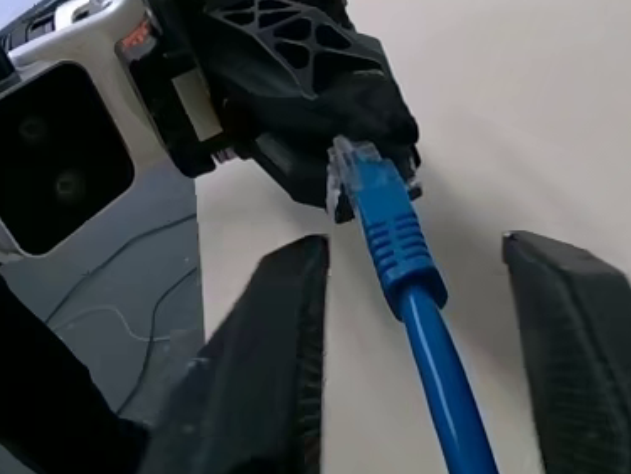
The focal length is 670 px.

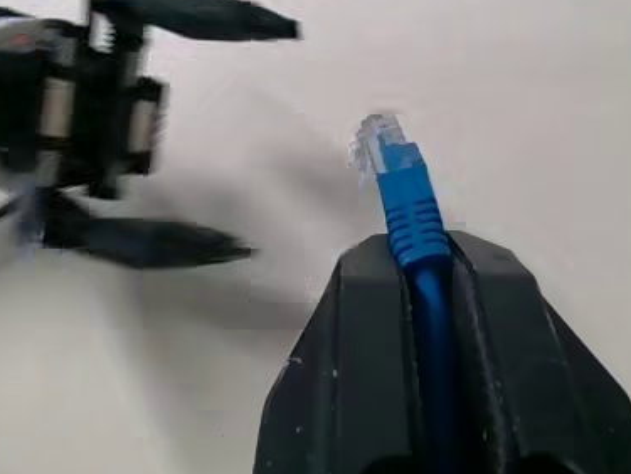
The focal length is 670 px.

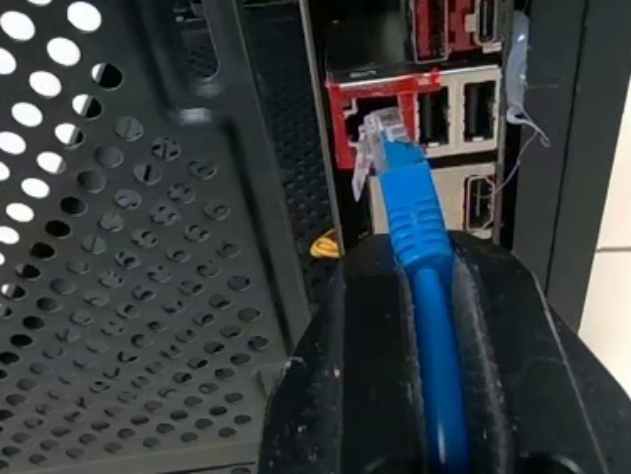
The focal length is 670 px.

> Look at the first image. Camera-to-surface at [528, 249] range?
9.0 centimetres
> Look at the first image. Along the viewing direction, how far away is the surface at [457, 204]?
26.6 centimetres
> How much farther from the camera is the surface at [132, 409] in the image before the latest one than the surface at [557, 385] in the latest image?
18.9 centimetres
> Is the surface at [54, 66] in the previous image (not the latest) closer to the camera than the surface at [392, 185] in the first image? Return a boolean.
False
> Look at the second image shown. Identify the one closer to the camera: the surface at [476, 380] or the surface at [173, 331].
The surface at [476, 380]
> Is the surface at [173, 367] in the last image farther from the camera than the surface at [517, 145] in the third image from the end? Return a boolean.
False
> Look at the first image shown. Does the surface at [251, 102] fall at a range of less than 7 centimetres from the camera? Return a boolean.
False
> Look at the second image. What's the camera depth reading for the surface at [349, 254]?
8.7 centimetres
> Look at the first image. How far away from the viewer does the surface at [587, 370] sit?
6.7 centimetres
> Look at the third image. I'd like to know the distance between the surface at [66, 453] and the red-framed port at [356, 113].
12.9 centimetres
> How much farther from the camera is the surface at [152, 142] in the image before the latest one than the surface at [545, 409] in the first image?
16.0 centimetres
